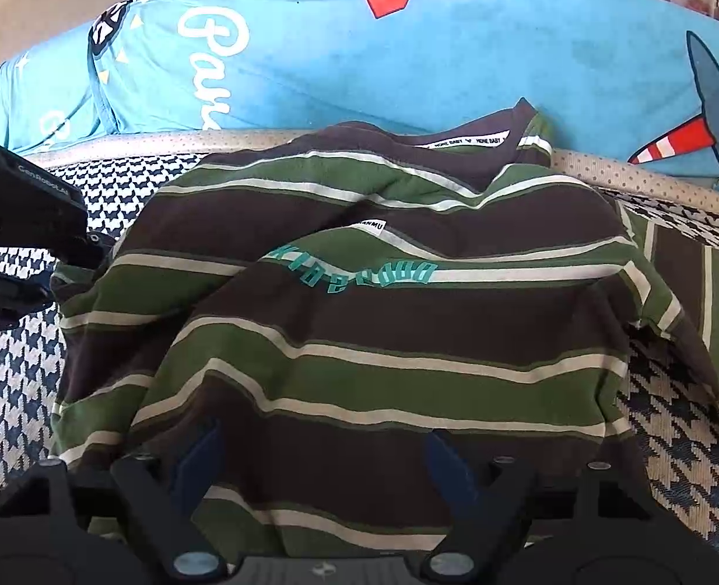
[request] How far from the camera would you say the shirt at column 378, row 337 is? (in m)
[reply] Roughly 0.21 m.
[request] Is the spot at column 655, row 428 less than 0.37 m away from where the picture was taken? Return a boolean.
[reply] True
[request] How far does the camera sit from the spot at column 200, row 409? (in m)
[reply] Roughly 0.17 m.
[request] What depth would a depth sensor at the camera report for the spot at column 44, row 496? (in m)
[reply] Roughly 0.06 m.
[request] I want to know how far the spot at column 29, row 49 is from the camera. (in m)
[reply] Roughly 0.43 m.
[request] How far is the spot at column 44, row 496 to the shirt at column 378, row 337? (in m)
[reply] Roughly 0.16 m.
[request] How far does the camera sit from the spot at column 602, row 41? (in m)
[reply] Roughly 0.27 m.
